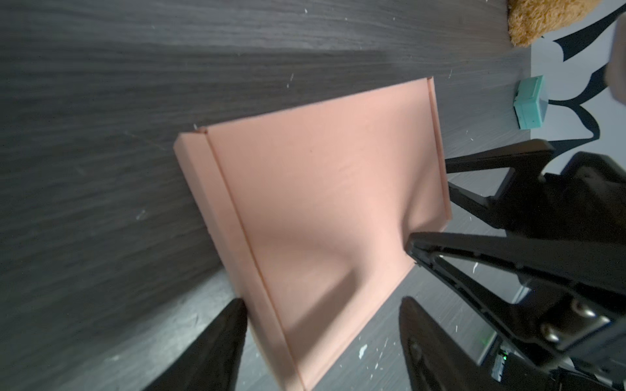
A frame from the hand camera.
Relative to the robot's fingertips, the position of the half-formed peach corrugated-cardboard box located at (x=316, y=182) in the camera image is higher.
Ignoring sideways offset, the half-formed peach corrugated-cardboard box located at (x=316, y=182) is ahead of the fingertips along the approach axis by 0.9 inches.
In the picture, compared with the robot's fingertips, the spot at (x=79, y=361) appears lower.
